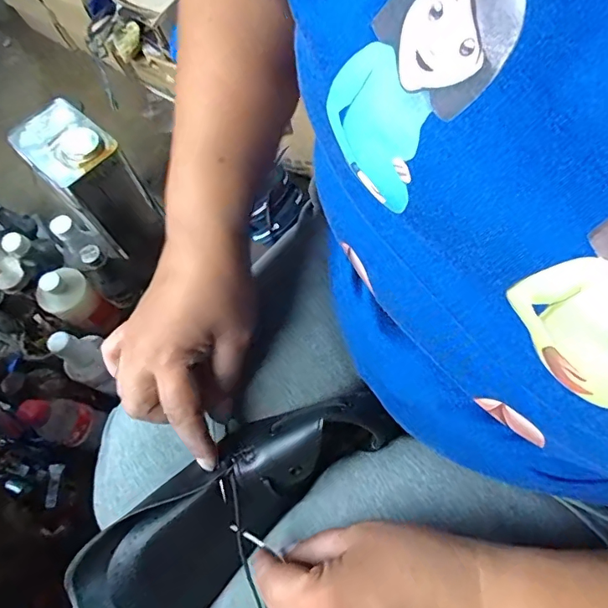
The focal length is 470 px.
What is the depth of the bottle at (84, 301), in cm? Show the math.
Opposite edges: (44, 274), (106, 334)
Real span ≈ 13.9 cm
Span in the image = sqrt((106 - 44)^2 + (334 - 274)^2) = 86 px
Distance from the camera = focal length * real span / span in the image = 470 * 13.9 / 86 = 76.0 cm
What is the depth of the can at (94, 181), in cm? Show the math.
Opposite edges: (21, 122), (158, 256)
Real span ≈ 32.2 cm
Span in the image = sqrt((158 - 21)^2 + (256 - 122)^2) = 192 px
Distance from the camera = focal length * real span / span in the image = 470 * 32.2 / 192 = 78.8 cm
